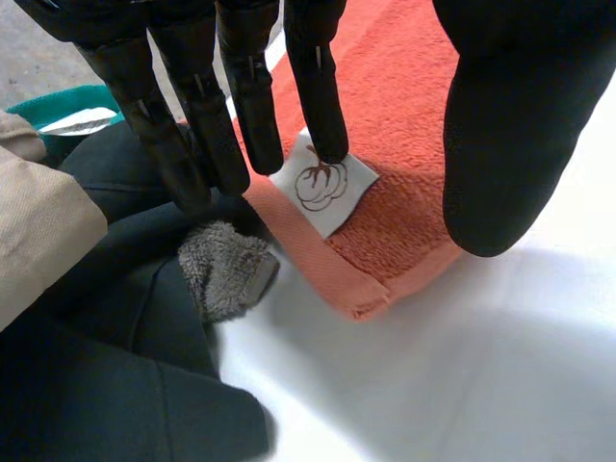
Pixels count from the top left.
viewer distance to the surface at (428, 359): 142 millimetres
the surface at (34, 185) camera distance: 116 millimetres
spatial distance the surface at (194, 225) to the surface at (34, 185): 93 millimetres
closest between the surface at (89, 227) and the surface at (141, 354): the surface at (89, 227)
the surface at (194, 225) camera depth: 206 millimetres
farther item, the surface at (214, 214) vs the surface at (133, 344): the surface at (214, 214)
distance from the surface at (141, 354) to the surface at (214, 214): 81 millimetres
